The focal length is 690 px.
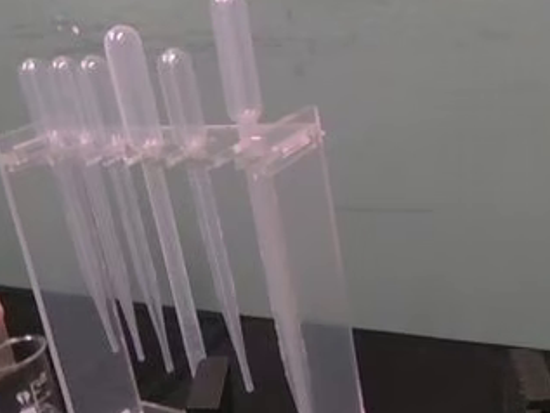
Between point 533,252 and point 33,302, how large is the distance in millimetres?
469

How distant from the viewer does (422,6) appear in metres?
0.628

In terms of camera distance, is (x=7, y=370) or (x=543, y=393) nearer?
(x=543, y=393)

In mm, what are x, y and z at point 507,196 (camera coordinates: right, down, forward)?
(231, -9, 665)

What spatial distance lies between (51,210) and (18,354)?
13.8cm

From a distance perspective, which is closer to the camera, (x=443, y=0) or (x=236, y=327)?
(x=236, y=327)

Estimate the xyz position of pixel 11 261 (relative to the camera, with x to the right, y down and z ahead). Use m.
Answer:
(-0.411, 0.083, 1.115)

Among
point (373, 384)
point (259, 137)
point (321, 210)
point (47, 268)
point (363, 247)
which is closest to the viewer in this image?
point (259, 137)

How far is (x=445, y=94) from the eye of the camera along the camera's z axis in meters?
0.653

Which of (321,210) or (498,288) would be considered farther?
(498,288)

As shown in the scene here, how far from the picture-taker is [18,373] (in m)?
0.416

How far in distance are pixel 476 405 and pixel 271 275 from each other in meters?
0.157

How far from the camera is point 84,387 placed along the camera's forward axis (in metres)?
0.384

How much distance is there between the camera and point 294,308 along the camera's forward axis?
28.1 cm

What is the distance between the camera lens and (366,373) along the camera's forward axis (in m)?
0.418

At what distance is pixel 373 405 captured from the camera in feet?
1.286

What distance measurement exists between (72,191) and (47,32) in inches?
23.74

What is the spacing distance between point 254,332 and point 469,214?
30.6cm

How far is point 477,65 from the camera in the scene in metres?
0.624

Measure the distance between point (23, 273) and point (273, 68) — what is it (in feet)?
1.955

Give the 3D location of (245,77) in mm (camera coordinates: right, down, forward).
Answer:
(-11, -50, 263)

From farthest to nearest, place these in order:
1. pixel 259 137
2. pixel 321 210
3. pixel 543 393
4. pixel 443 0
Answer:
1. pixel 443 0
2. pixel 321 210
3. pixel 259 137
4. pixel 543 393

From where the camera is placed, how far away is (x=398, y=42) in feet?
2.149
